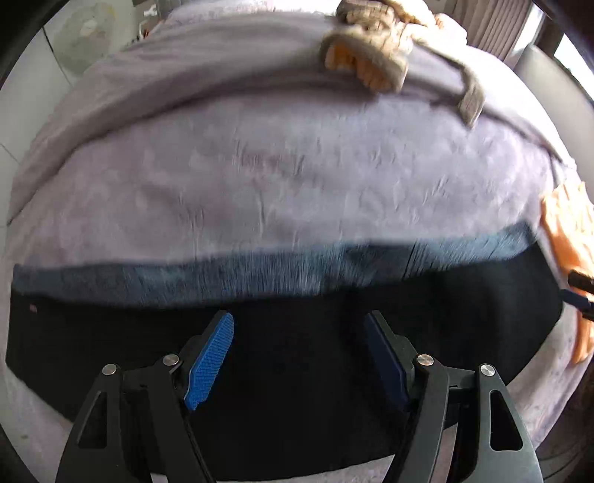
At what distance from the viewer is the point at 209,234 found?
173 millimetres

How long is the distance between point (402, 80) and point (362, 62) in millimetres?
52

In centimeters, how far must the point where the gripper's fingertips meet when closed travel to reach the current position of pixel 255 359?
4.4

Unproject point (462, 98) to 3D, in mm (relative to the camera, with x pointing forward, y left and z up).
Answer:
(253, -283, 266)

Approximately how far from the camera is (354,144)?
210 mm

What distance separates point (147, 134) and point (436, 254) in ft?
1.11

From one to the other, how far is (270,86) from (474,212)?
29.0 centimetres

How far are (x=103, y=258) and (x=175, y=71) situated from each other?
0.812 ft

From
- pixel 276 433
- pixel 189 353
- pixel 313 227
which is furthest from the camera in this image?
pixel 313 227

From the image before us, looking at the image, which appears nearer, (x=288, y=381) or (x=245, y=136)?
(x=288, y=381)

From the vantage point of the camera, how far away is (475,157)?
22.9 cm

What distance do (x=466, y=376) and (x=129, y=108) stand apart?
0.42 m

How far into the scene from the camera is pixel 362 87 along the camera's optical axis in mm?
252

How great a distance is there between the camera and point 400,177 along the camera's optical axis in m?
0.20

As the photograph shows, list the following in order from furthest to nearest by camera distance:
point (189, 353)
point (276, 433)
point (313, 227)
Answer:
point (313, 227) → point (276, 433) → point (189, 353)

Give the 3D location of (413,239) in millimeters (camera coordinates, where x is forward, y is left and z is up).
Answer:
(180, -98, 11)

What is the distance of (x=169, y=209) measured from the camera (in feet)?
0.59

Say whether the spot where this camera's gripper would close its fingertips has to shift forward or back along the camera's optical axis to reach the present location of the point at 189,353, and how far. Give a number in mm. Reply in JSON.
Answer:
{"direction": "back", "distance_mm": 52}

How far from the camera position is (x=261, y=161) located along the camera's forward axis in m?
0.20

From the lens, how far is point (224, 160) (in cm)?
19.6

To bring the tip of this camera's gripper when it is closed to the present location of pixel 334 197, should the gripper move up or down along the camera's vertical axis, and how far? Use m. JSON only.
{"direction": "up", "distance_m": 0.081}

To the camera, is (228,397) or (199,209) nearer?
(228,397)

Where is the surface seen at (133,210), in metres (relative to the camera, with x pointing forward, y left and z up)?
(0.177, 0.158, 0.040)

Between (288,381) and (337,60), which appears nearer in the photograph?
(288,381)

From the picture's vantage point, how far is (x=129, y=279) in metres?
0.16

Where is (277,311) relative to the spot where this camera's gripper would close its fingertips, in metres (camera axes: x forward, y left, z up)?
(0.018, 0.014, -0.004)

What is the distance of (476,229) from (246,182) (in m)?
0.24
